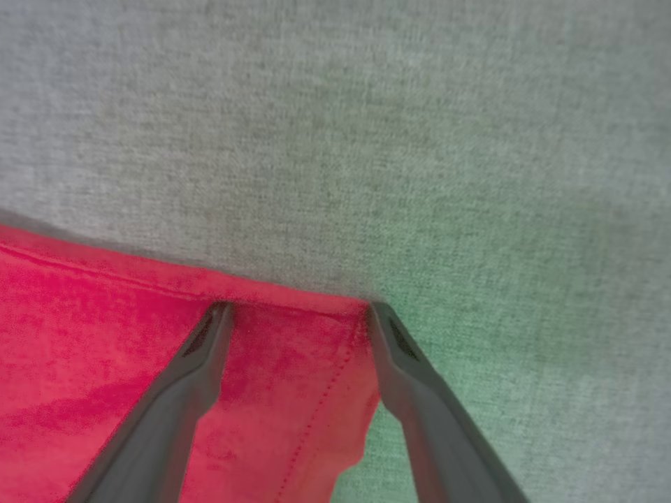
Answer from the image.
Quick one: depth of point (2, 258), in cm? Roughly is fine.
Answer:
~8 centimeters
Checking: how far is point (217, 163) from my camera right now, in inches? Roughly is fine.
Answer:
~3 inches
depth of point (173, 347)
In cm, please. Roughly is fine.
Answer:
~9 centimeters
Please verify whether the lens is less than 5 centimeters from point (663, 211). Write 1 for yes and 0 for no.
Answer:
0
